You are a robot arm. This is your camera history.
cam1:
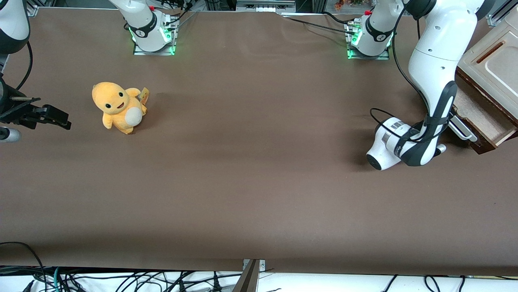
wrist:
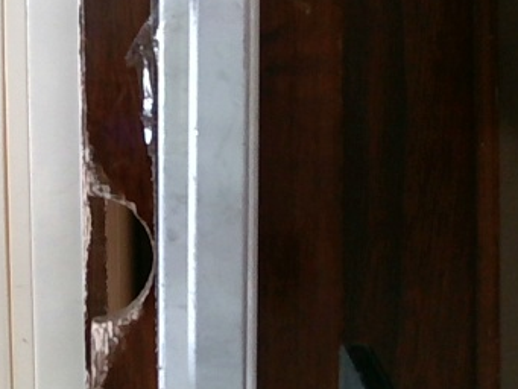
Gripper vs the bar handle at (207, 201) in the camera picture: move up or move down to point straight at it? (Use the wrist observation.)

up

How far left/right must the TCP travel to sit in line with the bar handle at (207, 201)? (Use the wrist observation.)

0.013 meters to the right

